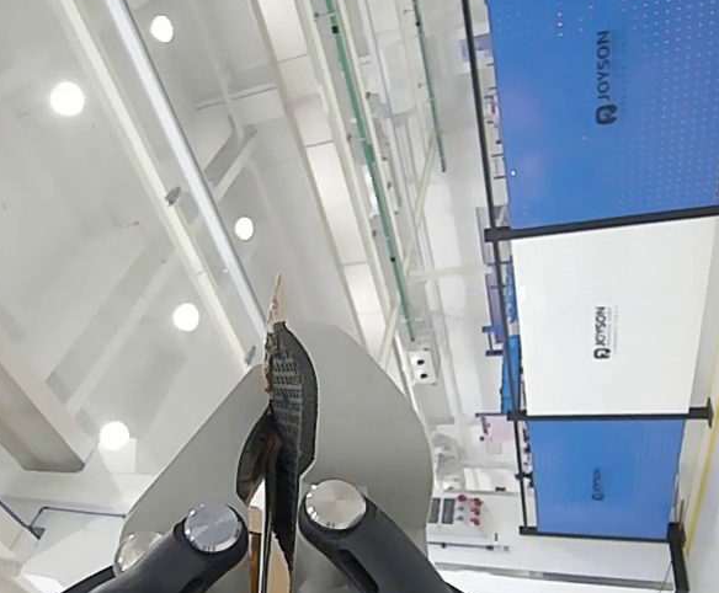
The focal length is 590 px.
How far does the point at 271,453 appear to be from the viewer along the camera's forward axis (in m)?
0.111

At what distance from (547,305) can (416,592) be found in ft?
11.331

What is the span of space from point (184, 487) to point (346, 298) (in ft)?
16.428

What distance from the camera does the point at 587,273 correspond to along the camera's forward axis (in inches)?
127.14

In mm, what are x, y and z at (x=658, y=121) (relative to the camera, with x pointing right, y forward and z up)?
(1293, 2762, 760)

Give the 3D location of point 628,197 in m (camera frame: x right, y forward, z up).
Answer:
(1.255, 2.968, 0.457)

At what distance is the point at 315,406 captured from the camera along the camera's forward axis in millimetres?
106

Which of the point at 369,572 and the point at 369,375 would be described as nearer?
the point at 369,572

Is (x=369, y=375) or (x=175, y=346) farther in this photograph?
(x=175, y=346)

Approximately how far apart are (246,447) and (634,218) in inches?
126.86

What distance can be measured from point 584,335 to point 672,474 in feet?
3.838

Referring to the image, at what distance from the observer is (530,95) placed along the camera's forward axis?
285.6 centimetres

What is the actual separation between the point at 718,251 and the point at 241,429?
11.100 feet

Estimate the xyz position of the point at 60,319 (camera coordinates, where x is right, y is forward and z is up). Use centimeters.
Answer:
(-187.5, 343.9, -15.2)

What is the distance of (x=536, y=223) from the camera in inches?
124.70

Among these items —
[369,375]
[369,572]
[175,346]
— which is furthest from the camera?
[175,346]

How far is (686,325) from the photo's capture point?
3.241 metres

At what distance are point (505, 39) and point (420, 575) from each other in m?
2.979

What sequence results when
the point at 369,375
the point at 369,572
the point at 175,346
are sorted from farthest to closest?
the point at 175,346 > the point at 369,375 > the point at 369,572

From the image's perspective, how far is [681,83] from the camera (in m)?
2.665

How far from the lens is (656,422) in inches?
140.22

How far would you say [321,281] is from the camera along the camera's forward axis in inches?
199.88
